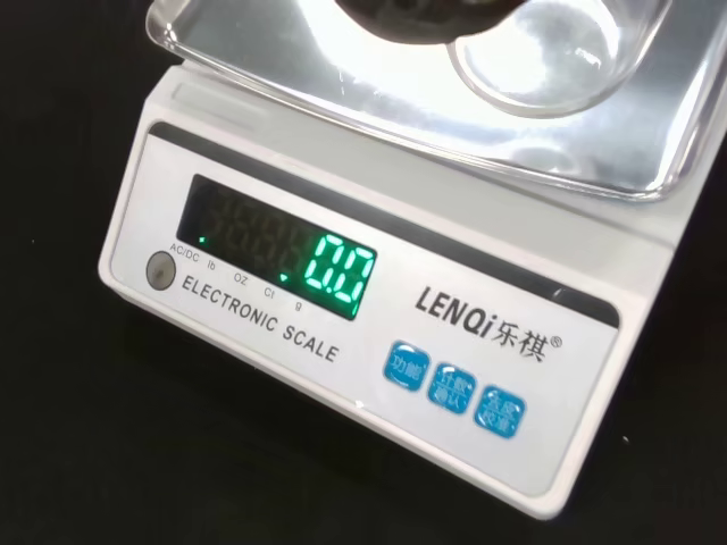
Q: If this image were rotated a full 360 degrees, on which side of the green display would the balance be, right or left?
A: right
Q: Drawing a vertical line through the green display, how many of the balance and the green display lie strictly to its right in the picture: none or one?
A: one
